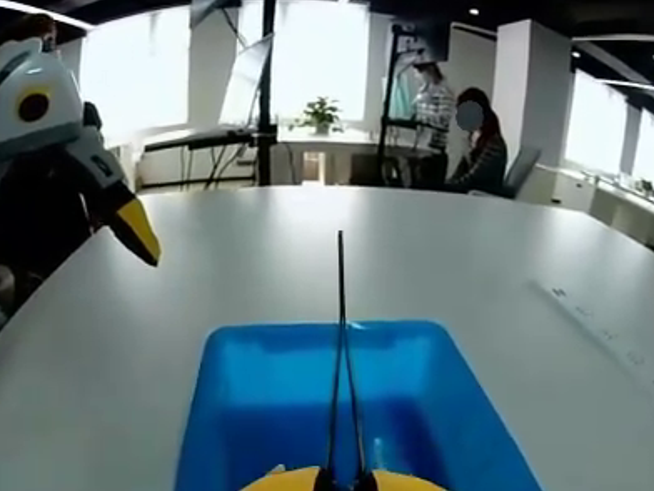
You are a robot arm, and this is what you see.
Q: How far do you reckon the container at (x=296, y=403) is from the spot at pixel (x=586, y=199)? Measure in m. Digits only.
A: 3.1
Q: I want to know how far the container at (x=296, y=403) is from the camera. Measure in m. Digits only.
A: 0.2
Q: Tell which is farther away: the spot at pixel (x=396, y=177) or the spot at pixel (x=539, y=106).
A: spot at pixel (x=539, y=106)
Q: Let me know the depth of the spot at pixel (x=584, y=192). Measure in m. Digits only.
A: 2.4
Q: distance from camera to the spot at pixel (x=224, y=55)? Measure in m. Digits only.
A: 3.7
